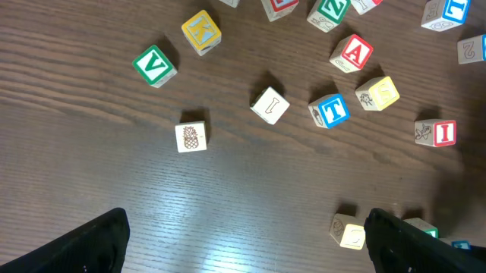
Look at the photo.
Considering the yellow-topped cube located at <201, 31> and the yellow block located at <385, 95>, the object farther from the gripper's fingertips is the yellow block.
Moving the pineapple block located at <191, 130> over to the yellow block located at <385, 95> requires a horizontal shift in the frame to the right.
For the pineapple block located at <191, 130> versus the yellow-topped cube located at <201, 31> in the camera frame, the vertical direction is down.
